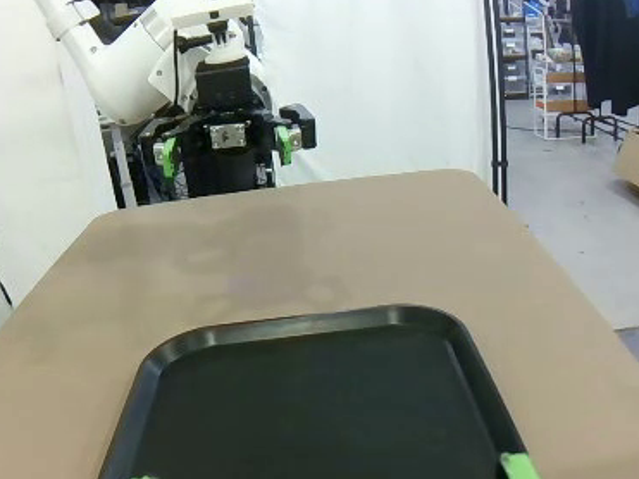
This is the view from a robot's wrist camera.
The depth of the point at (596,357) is 41.2cm.
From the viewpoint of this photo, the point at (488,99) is 229.2cm away.
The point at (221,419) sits 40.8cm from the camera.
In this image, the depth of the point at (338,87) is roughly 231.0cm.
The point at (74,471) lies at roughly 37.4cm from the camera.
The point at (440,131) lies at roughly 234.9cm from the camera.
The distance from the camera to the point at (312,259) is 65.0cm.
